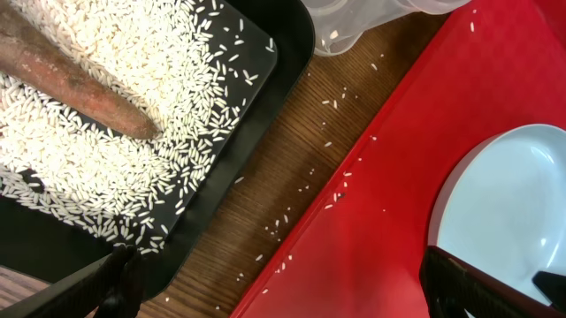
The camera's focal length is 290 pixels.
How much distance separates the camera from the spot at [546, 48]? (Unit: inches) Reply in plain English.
I'd say 9.9in.
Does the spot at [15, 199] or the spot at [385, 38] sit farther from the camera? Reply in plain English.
The more distant is the spot at [385, 38].
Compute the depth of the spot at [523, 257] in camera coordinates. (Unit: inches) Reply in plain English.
It's 11.1in away.
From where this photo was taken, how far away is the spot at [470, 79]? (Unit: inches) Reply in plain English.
9.3in from the camera.
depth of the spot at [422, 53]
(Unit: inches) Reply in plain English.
It's about 8.6in away.
